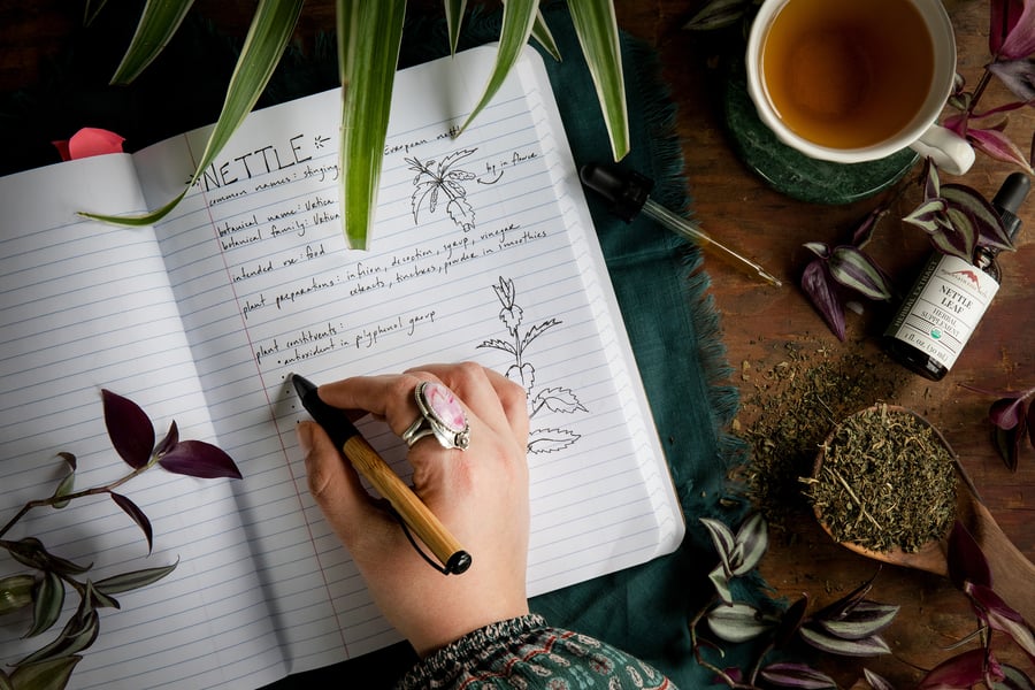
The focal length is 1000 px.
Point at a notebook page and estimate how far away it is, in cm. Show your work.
Pixel: (395, 320)
Endpoints: (307, 99), (537, 591)
Size in pixels = sqrt((537 - 307)**2 + (591 - 99)**2) = 543 px
Physical size ~ 26.0 cm
Distance from the camera = focal length * physical size / size in pixels = 1000 * 26.0 / 543 = 47.9 cm
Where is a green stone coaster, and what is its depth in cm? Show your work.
Pixel: (799, 165)
Endpoints: (726, 121), (882, 190)
Size in pixels = sqrt((882 - 726)**2 + (190 - 121)**2) = 171 px
Physical size ~ 8.2 cm
Distance from the camera = focal length * physical size / size in pixels = 1000 * 8.2 / 171 = 48.0 cm
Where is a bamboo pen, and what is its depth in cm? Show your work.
Pixel: (383, 480)
Endpoints: (291, 376), (464, 569)
Size in pixels = sqrt((464 - 291)**2 + (569 - 376)**2) = 259 px
Physical size ~ 10.8 cm
Distance from the camera = focal length * physical size / size in pixels = 1000 * 10.8 / 259 = 41.7 cm
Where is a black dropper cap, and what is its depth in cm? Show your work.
Pixel: (618, 188)
Endpoints: (580, 168), (645, 202)
Size in pixels = sqrt((645 - 580)**2 + (202 - 168)**2) = 73 px
Physical size ~ 3.6 cm
Distance from the camera = focal length * physical size / size in pixels = 1000 * 3.6 / 73 = 49.3 cm
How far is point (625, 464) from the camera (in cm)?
48.7
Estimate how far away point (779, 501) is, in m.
0.499
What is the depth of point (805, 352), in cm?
50.2
